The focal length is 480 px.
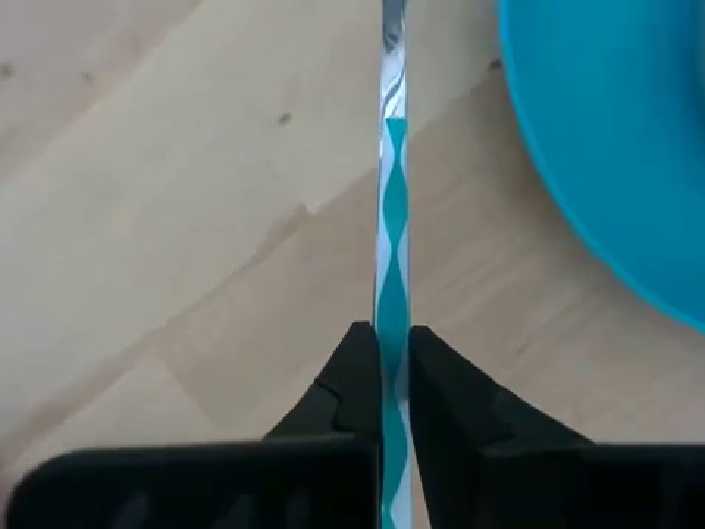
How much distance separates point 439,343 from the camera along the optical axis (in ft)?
0.312

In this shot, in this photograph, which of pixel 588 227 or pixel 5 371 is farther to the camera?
pixel 5 371

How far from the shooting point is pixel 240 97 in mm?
189

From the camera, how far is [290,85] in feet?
0.613

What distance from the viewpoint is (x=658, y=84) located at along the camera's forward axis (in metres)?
0.168

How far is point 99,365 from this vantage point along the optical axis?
20.6 cm

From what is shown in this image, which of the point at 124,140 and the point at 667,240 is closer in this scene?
the point at 667,240

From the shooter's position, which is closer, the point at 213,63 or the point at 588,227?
the point at 588,227

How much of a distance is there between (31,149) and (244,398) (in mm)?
137

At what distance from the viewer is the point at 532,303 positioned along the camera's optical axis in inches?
7.51

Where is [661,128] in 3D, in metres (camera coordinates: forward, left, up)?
(0.170, -0.112, 0.049)

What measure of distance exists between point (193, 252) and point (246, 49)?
3.28 inches

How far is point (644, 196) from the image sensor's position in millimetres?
170

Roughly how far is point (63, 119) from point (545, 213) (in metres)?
0.198

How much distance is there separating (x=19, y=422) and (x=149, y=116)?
5.82 inches

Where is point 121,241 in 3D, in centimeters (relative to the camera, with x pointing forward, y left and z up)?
(19.9, 9.7, 0.9)

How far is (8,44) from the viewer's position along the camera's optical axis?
19.3cm
